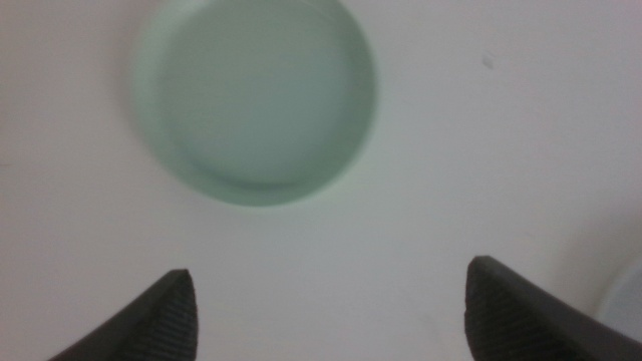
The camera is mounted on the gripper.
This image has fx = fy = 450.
Q1. How far do you reckon the spot at (417, 147) is from the grey-blue bowl near (626, 295), in m? Number only.
A1. 0.186

Q2. please estimate depth for the grey-blue bowl near (626, 295)
Answer in m. Number only.
A2. 0.334

Q3. Estimate how far from the lens the spot at (417, 147) is. Answer in m. Number only.
A3. 0.360

